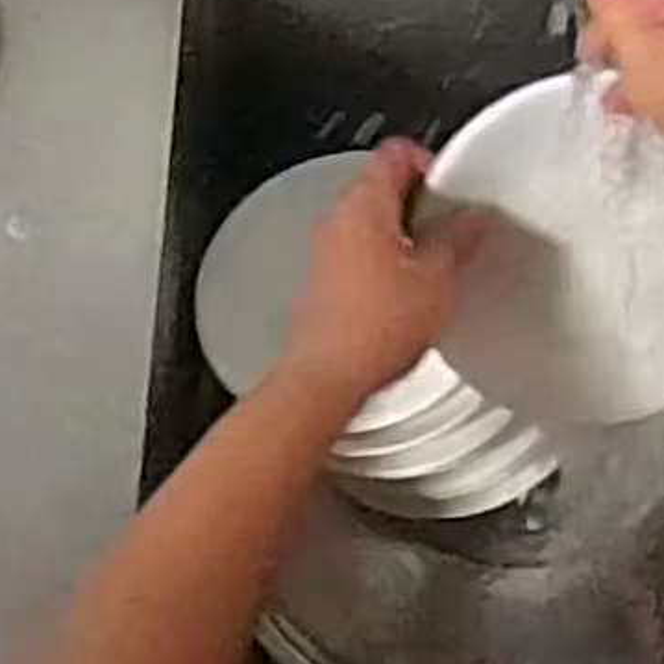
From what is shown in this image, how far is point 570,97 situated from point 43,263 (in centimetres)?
22.3

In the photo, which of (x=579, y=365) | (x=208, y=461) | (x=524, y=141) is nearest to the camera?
(x=208, y=461)

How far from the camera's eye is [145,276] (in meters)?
0.542

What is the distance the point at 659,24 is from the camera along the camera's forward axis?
1.346 feet

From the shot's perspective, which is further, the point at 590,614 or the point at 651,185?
the point at 590,614

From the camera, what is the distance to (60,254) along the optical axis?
54.5 cm

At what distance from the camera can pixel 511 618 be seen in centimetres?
62.2

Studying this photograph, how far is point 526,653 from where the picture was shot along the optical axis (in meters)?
0.617

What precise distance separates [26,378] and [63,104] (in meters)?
0.124

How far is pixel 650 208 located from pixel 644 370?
0.234 feet

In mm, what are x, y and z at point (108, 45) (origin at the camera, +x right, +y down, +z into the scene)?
(-99, -127, 575)

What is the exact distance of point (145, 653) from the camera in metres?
0.389

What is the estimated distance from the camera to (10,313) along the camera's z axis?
1.765 feet

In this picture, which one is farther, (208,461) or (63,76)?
(63,76)

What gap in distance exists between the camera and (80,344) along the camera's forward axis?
20.96 inches

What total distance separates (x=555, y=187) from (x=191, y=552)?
0.676 ft

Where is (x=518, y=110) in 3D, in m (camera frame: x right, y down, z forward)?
(0.069, -0.083, 0.494)

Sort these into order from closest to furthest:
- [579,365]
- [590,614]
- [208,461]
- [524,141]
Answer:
[208,461] → [524,141] → [579,365] → [590,614]

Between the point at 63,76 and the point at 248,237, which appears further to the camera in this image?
the point at 248,237

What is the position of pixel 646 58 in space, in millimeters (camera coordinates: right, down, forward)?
(97, -85, 412)

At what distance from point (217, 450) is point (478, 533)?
237 mm

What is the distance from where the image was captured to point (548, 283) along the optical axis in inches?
21.04

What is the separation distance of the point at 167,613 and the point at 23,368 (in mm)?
168
